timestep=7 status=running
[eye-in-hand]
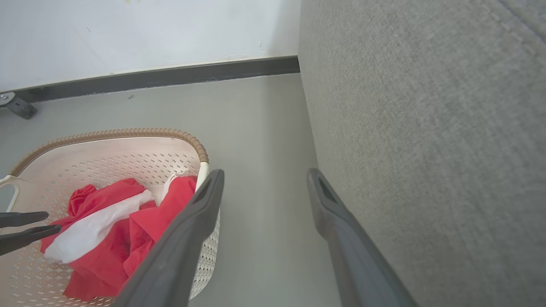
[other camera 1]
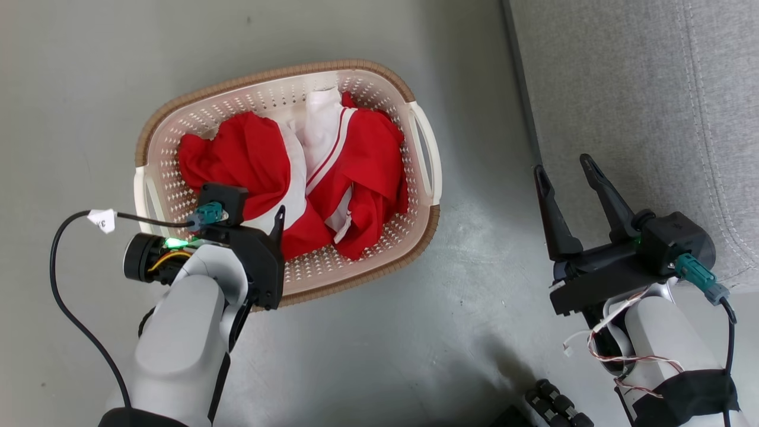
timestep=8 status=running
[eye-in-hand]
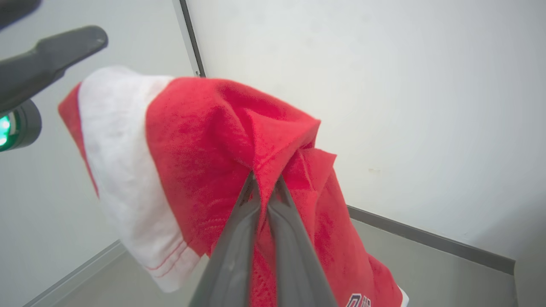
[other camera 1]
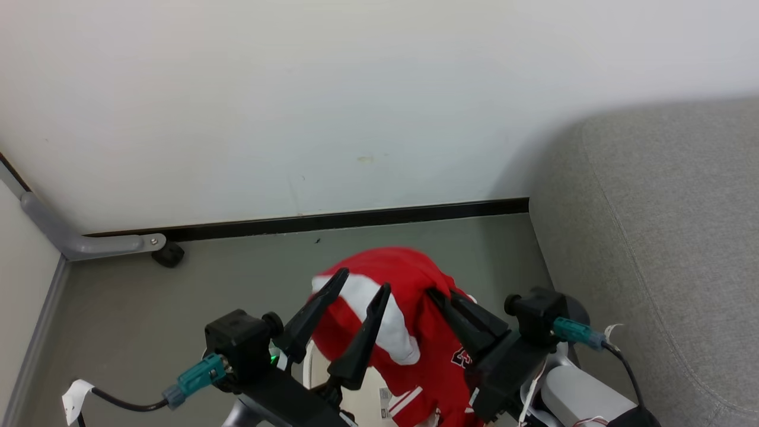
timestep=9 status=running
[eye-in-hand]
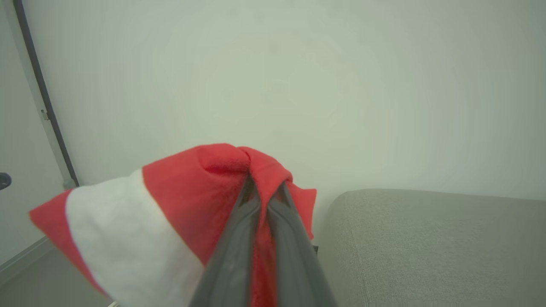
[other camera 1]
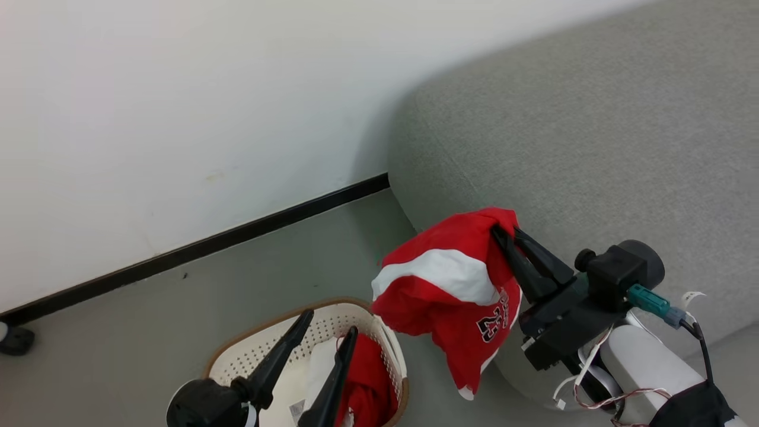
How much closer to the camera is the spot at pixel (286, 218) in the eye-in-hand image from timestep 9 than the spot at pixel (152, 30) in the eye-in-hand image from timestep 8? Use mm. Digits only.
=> 597
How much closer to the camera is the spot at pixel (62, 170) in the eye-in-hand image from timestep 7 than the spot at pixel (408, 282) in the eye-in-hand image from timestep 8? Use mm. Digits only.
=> 211
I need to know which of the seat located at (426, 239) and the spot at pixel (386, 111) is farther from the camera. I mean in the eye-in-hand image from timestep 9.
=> spot at pixel (386, 111)
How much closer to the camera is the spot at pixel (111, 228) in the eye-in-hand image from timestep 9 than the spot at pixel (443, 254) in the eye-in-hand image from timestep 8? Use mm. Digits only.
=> 485
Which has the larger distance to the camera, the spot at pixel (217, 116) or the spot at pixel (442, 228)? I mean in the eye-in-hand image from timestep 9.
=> spot at pixel (217, 116)
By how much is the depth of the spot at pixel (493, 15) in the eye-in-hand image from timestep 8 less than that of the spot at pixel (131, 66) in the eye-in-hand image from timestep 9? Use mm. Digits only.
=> 291
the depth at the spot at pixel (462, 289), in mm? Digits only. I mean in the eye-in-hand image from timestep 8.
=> 481
